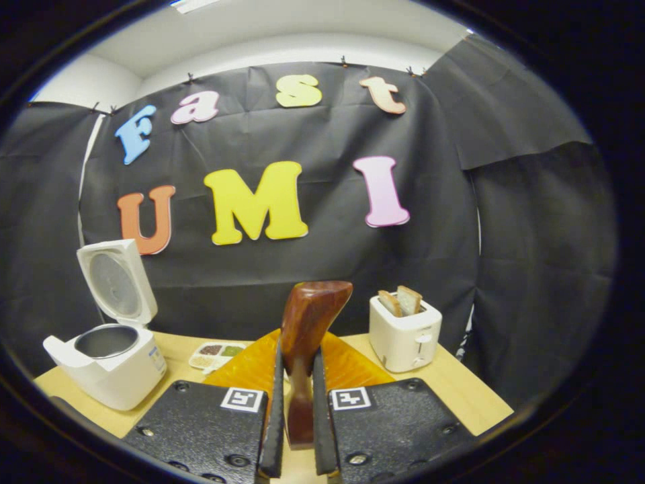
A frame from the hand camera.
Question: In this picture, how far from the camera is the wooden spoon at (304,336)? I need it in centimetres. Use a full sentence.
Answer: From the viewpoint of this photo, the wooden spoon at (304,336) is 10 cm away.

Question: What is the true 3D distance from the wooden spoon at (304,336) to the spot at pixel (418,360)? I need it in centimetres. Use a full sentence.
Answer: Going straight from the wooden spoon at (304,336) to the spot at pixel (418,360) covers 45 cm.

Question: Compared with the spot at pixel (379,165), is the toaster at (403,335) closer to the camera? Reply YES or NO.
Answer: YES

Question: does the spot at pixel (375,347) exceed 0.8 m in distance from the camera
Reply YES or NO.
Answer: NO

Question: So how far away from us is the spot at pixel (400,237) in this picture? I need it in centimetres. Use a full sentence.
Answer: Along the camera's viewing axis, the spot at pixel (400,237) is 80 cm out.

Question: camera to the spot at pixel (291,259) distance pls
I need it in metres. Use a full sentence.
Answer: The camera is separated from the spot at pixel (291,259) by 0.75 m.

